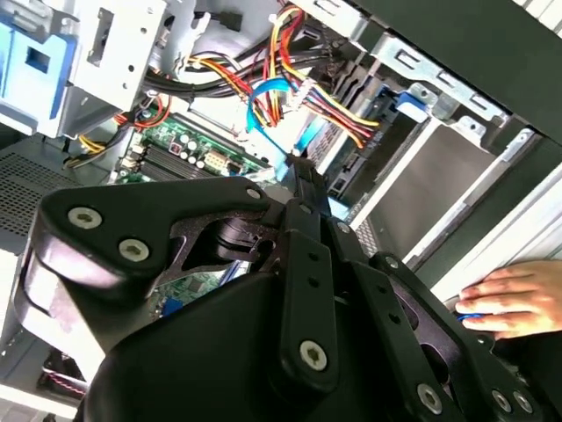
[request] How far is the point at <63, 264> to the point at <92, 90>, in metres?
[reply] 0.156 metres
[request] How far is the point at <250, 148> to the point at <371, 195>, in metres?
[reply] 0.176 metres
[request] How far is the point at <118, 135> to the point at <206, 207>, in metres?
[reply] 0.296 metres
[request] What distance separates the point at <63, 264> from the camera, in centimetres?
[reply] 6.7 centimetres
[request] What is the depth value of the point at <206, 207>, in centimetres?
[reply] 9.7 centimetres
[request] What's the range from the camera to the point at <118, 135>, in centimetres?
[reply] 34.7 centimetres
